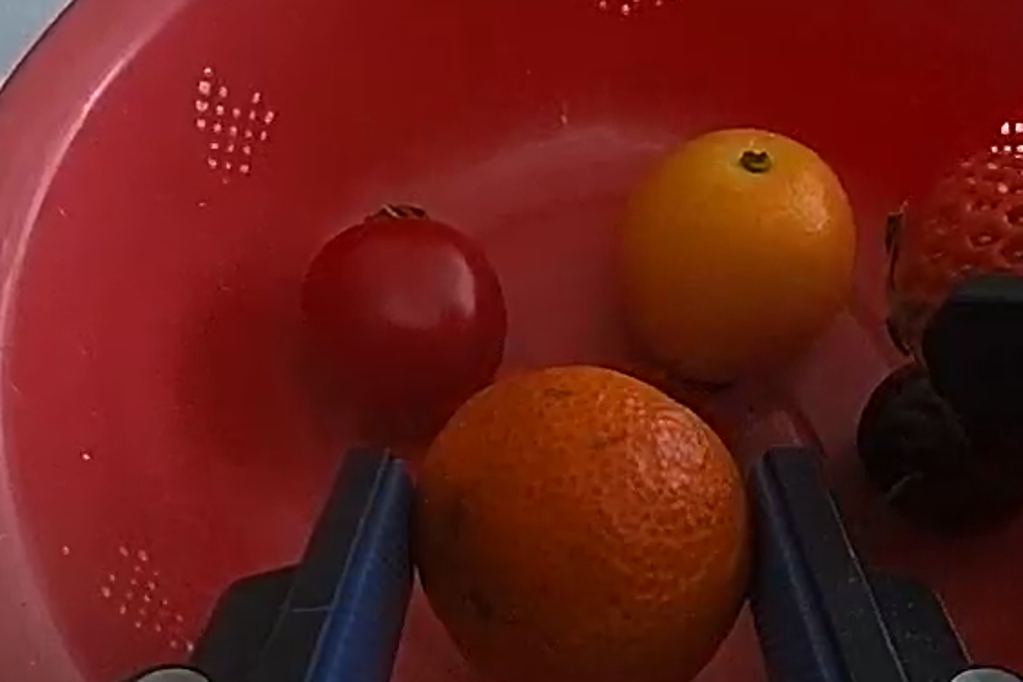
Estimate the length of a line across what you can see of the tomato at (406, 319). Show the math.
Real span ≈ 3.2 cm
Opposite edges: (320, 384), (487, 259)
Apparent span = √((487 − 320)² + (384 − 259)²) = 209 px
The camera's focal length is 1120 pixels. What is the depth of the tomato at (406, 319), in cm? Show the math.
Distance = focal length × real span / apparent span = 1120 × 3.2 / 209 = 17.1 cm
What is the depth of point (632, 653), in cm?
10.5
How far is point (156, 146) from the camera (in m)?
0.16
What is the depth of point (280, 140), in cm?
18.5
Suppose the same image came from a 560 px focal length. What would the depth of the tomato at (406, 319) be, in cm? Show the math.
Distance = focal length × real span / apparent span = 560 × 3.2 / 209 = 8.6 cm
